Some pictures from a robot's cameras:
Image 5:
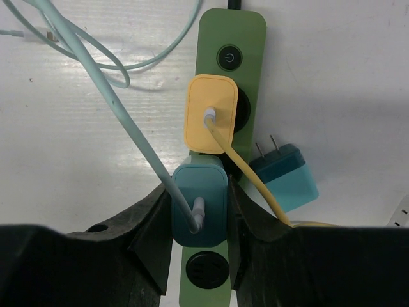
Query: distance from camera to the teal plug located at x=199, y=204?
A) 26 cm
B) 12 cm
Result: B
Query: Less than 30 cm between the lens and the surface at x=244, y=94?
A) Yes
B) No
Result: A
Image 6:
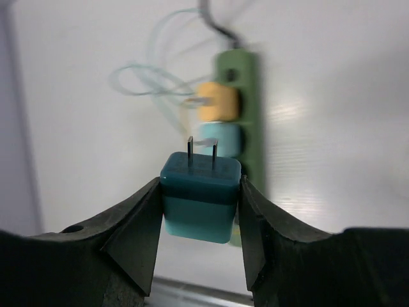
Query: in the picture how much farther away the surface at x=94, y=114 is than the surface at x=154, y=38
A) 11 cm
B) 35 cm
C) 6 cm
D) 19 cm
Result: A
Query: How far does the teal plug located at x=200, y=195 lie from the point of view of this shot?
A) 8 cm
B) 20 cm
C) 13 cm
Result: C
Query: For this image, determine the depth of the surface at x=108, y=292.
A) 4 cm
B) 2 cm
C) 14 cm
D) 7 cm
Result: D
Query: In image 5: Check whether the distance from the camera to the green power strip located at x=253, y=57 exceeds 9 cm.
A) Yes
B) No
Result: A
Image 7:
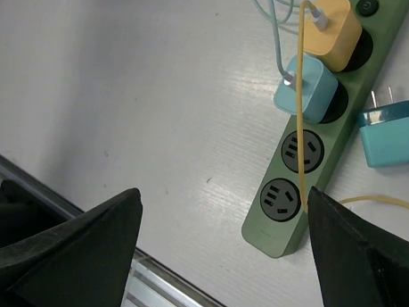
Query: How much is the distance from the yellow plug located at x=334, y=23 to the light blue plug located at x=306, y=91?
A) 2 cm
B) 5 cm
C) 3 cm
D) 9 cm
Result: B
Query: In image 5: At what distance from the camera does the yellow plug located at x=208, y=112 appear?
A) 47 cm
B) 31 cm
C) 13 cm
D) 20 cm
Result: C
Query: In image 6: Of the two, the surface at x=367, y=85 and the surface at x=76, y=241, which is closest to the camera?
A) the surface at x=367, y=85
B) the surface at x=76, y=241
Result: B
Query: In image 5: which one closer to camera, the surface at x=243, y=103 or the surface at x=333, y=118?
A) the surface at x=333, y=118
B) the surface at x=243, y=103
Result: B
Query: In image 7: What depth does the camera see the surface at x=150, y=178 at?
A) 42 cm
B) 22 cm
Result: A
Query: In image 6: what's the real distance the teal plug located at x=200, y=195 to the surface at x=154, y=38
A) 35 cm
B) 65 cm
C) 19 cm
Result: A
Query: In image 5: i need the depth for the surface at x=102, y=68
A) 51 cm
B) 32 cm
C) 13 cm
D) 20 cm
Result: D
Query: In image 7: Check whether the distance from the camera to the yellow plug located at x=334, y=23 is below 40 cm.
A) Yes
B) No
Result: A
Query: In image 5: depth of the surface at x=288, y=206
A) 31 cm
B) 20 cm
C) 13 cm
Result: B
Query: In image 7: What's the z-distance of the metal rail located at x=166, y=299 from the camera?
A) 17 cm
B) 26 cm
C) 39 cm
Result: C
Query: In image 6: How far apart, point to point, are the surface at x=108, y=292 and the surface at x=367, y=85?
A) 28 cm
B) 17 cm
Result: A
